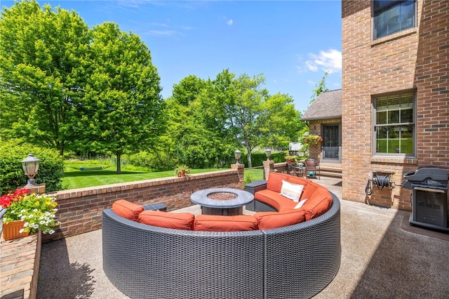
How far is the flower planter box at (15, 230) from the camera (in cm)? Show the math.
Endpoints: (3, 237), (28, 232)
True size: about 38.6 cm
Size in the image = sqrt((28 - 3)^2 + (237 - 232)^2) = 25 px
Focal length: about 200 px
Distance = focal length * true size / size in the image = 200 * 38.6 / 25 = 308.8 cm
